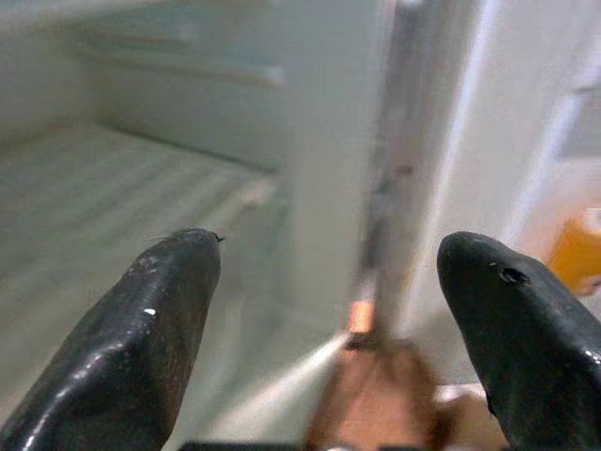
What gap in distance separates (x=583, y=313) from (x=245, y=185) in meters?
0.28

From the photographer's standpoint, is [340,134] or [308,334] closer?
[340,134]

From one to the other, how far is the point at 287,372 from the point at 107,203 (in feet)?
0.94

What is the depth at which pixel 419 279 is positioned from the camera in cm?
39.5

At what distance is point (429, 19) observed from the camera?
26.6cm

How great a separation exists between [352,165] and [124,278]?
1.002ft

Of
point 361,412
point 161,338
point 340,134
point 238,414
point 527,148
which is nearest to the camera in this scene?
point 161,338

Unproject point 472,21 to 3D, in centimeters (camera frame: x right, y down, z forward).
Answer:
(11.3, -13.5, 25.2)

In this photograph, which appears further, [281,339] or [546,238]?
[281,339]

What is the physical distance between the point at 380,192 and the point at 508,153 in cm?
11.5

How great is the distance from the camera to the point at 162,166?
0.33m

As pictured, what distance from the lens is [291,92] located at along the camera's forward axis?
33.7 centimetres

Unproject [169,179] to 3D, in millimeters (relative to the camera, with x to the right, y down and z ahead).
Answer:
(-111, -36, 316)

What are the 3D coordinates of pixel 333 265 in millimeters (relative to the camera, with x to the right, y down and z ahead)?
(35, 49, 442)

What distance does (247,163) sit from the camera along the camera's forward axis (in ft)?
1.20

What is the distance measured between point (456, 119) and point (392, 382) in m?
0.37

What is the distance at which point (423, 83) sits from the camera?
0.29 metres

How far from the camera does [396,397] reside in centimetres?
49.7

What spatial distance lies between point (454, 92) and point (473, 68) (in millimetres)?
22

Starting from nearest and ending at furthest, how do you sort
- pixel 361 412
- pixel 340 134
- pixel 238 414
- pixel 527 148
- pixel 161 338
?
pixel 161 338 → pixel 527 148 → pixel 340 134 → pixel 238 414 → pixel 361 412

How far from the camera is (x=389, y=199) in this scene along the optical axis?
1.207 feet

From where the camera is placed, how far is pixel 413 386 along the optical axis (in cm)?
51.2

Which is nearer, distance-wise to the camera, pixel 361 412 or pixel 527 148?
pixel 527 148
